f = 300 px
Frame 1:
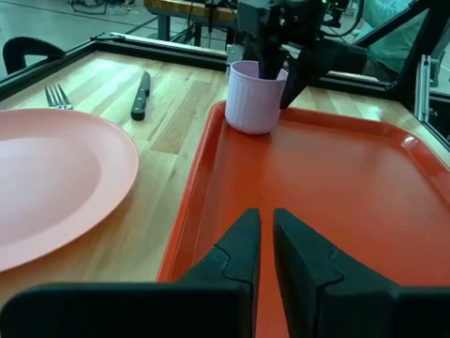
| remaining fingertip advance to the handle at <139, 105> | 39.3 cm |
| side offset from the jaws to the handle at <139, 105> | left by 17.6 cm |
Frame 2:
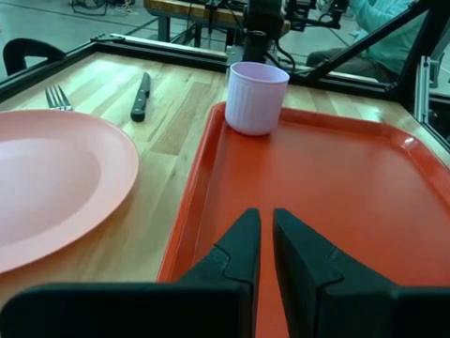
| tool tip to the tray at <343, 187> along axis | 26.6 cm |
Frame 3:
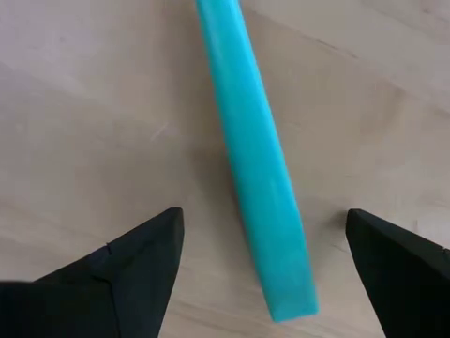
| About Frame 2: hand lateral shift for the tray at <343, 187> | right by 12.1 cm |
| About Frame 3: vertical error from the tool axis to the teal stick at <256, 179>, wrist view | up by 2.2 cm |
